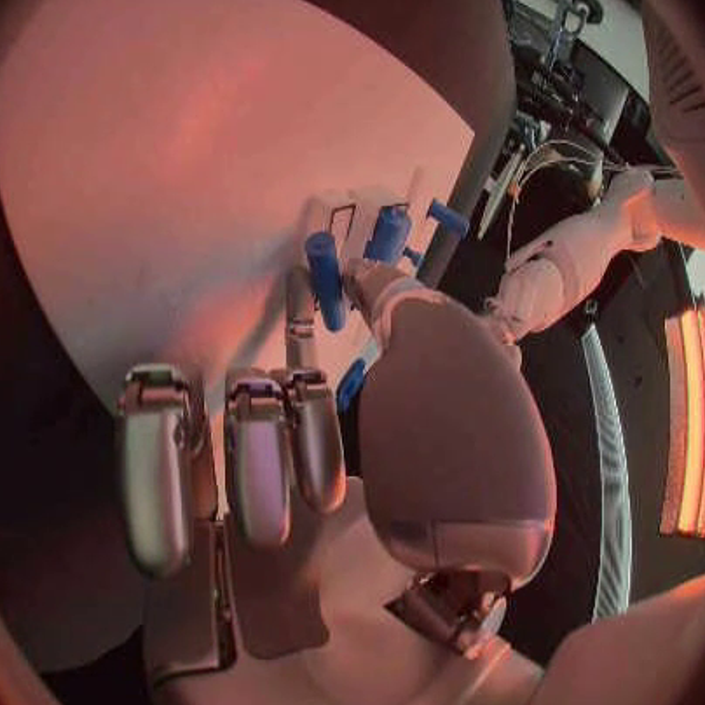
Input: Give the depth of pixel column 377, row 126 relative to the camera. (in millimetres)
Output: About 111mm.
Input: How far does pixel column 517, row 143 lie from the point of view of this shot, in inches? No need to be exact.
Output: About 40in.
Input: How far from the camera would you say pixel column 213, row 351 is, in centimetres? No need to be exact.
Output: About 11cm.
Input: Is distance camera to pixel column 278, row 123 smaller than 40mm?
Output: No.
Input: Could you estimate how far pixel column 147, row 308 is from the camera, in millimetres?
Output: About 65mm.
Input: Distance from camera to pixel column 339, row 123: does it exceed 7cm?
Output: Yes.
